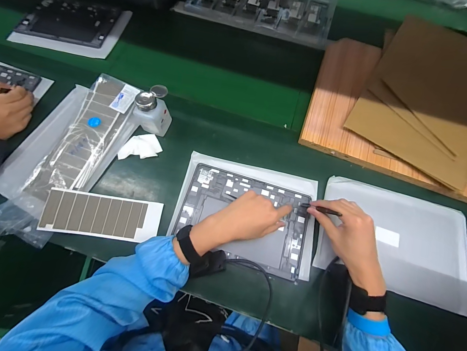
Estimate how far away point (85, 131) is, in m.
0.48
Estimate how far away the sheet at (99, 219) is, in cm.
44.9
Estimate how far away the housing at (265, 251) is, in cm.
46.7
